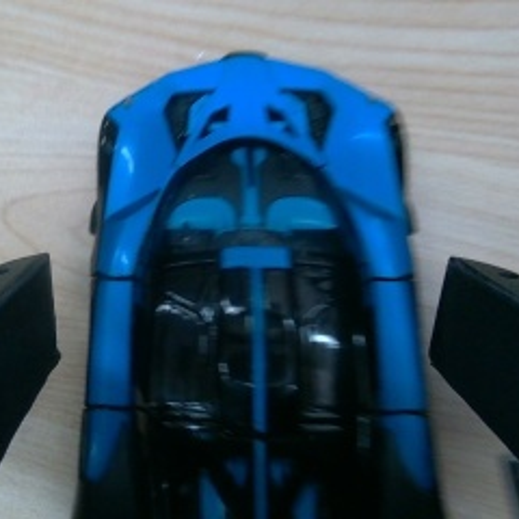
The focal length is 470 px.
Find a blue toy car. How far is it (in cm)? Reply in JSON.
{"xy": [256, 398], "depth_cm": 7.0}
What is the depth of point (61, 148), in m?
0.133
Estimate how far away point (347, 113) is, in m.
0.088
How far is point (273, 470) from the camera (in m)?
0.068
